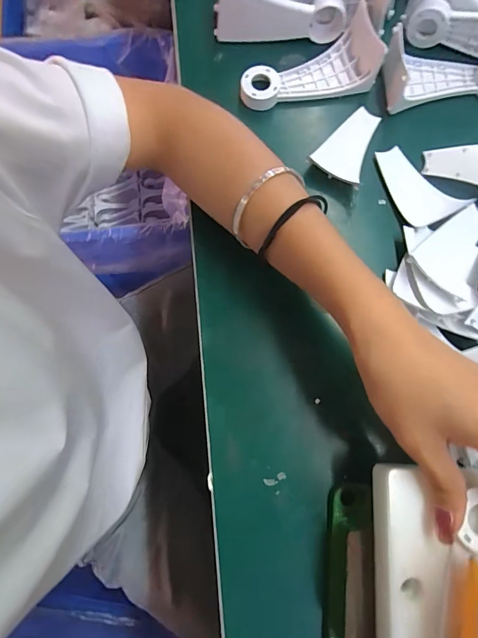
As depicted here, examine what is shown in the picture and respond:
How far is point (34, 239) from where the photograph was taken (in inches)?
9.85

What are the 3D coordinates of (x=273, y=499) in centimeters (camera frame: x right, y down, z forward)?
(2.5, 13.2, 26.6)

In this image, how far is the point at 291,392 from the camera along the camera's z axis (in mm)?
286

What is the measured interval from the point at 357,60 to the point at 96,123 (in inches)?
9.86

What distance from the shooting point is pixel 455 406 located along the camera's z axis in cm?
18.4

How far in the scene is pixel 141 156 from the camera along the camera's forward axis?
268mm

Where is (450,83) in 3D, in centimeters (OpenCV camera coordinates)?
(19.0, -21.1, 34.4)

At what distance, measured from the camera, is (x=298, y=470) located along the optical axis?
0.268 metres

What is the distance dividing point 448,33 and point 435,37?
0.011m

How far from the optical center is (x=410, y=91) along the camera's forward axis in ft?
1.126

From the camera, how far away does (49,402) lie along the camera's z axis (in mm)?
286

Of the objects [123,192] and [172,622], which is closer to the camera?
[172,622]

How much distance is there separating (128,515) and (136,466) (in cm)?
9.9

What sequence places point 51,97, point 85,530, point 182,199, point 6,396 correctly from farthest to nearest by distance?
1. point 182,199
2. point 85,530
3. point 6,396
4. point 51,97

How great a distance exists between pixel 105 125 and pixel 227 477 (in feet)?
0.822

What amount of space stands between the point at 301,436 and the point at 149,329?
384 millimetres

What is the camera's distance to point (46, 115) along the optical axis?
21.6cm

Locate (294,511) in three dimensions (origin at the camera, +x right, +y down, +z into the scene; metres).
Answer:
(0.040, 0.140, 0.264)

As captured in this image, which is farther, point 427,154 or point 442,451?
point 427,154

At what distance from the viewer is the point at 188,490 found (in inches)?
24.30

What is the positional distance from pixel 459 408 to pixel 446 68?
323mm

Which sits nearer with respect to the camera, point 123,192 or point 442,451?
point 442,451

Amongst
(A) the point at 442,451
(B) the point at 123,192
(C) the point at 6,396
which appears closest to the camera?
(A) the point at 442,451
